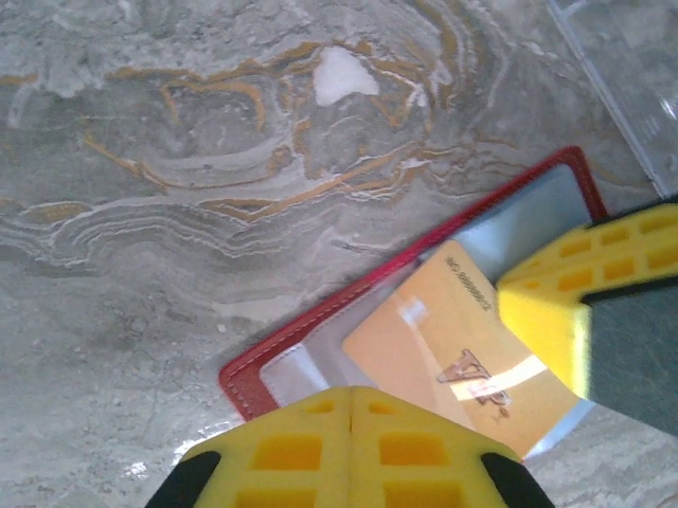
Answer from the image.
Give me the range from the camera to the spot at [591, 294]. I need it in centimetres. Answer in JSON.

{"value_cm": 11.4}

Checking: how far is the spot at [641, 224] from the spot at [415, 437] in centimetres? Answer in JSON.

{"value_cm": 10.8}

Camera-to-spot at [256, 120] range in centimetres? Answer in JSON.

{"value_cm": 12.9}

